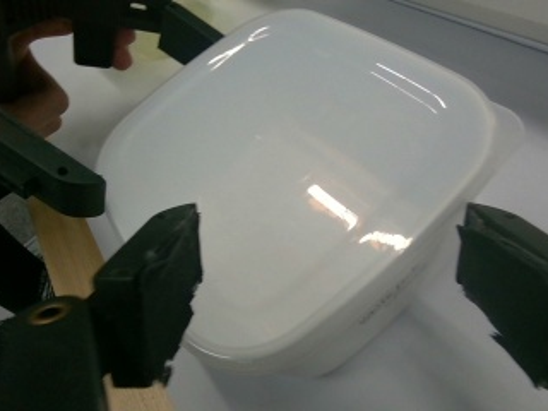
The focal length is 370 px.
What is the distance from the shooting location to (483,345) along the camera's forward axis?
129mm

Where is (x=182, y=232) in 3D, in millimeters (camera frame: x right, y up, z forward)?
(-21, -6, 86)

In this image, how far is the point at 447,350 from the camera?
132 millimetres

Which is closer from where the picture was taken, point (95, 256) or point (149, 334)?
point (149, 334)

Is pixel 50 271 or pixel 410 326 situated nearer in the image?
pixel 410 326

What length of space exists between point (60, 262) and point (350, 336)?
7.92 inches

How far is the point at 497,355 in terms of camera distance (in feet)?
0.41

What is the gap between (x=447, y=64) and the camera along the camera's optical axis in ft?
0.65

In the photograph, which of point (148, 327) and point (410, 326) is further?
point (410, 326)

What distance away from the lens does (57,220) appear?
275 mm

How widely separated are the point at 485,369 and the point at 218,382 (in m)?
0.10

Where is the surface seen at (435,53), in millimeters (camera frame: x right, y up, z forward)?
(91, 86, 204)

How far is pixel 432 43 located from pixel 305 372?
0.19m

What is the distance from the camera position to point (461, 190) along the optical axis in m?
0.16

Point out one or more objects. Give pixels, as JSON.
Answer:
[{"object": "container", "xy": [303, 187]}]

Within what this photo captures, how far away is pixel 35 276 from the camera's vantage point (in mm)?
467

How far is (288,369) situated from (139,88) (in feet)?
0.77

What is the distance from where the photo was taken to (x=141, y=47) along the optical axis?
308 millimetres
